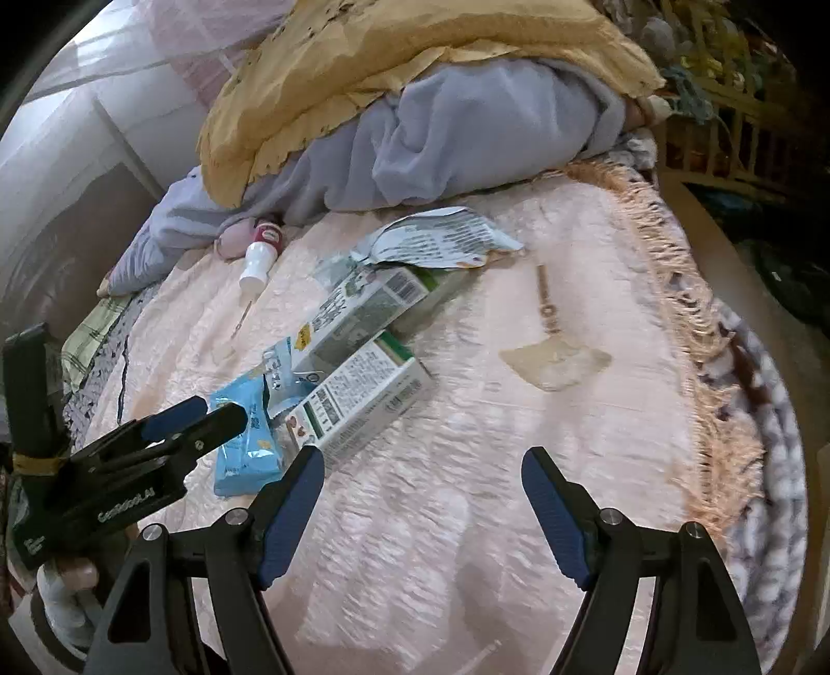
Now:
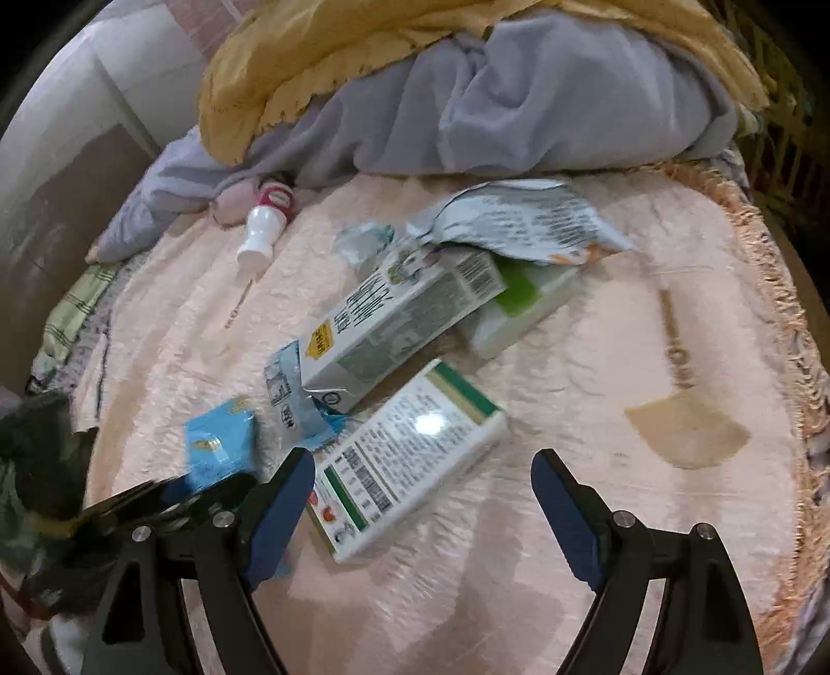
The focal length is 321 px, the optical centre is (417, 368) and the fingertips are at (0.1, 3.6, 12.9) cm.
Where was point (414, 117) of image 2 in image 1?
[362, 165]
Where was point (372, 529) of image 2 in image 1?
[326, 437]
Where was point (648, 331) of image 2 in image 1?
[525, 297]
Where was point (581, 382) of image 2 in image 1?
[467, 338]
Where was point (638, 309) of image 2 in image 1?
[519, 283]
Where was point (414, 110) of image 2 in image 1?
[362, 159]
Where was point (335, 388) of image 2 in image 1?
[315, 371]
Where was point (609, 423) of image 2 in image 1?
[487, 363]
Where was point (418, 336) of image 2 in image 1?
[366, 332]
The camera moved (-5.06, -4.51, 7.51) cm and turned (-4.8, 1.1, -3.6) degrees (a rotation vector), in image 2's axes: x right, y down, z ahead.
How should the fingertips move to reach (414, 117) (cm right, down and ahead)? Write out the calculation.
Match in image 1: (362, 165)
Lens distortion: too large to triangulate
Depth by eye: about 21.0 cm
Right of the camera: about -0.3 cm
Down from the camera: about -21.2 cm
Offset = (right, down, depth) - fingertips = (-0.3, -21.2, 21.0) - (0.1, 3.6, 12.9) = (-0.4, -24.8, 8.1) cm
Between the fingers? no
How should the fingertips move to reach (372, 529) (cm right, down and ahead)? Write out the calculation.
Match in image 1: (326, 437)
Lens distortion: too large to triangulate
Depth by eye: about 12.6 cm
Right of the camera: about -2.0 cm
Down from the camera: about 7.0 cm
Offset = (right, down, depth) - fingertips = (-2.0, 7.0, 12.6) - (0.1, 3.6, 12.9) = (-2.1, 3.4, -0.3) cm
Between the fingers? no
